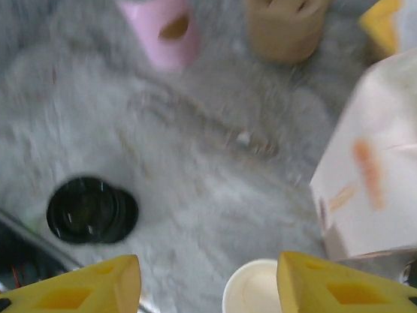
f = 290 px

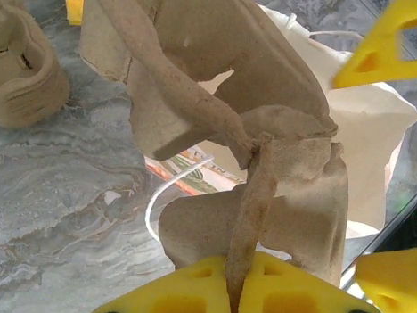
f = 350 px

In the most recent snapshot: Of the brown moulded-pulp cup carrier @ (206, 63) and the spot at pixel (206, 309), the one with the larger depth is the brown moulded-pulp cup carrier @ (206, 63).
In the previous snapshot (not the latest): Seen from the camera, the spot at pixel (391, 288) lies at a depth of 2.6 inches.
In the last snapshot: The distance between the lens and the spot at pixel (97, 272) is 18.2 inches.
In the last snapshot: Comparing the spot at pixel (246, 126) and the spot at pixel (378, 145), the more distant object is the spot at pixel (378, 145).
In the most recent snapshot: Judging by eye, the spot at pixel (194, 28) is 5.9 inches from the camera.
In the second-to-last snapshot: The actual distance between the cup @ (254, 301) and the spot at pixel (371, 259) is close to 6.4 inches.
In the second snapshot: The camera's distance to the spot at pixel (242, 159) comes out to 3.7 inches.
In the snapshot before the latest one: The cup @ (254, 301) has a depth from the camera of 15.3 inches.
